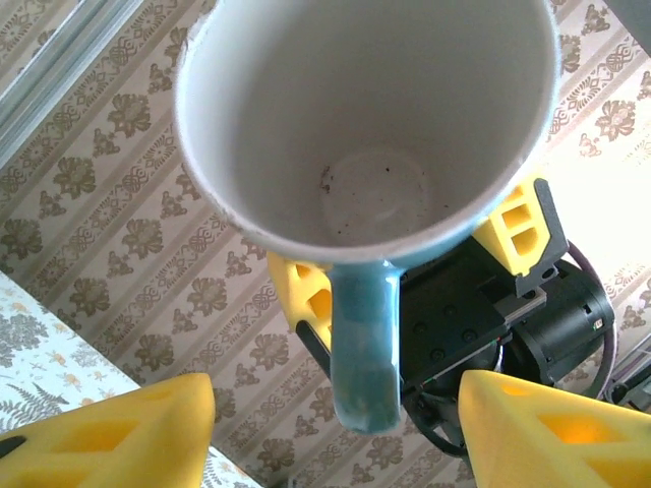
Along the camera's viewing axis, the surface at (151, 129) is 0.62 metres out.
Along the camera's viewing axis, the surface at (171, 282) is 0.65 metres out.
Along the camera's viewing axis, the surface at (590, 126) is 0.64 metres out.
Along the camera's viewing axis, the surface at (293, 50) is 0.12 metres out.
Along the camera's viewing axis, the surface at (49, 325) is 0.57 metres out.
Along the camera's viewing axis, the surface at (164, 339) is 0.66 metres out.
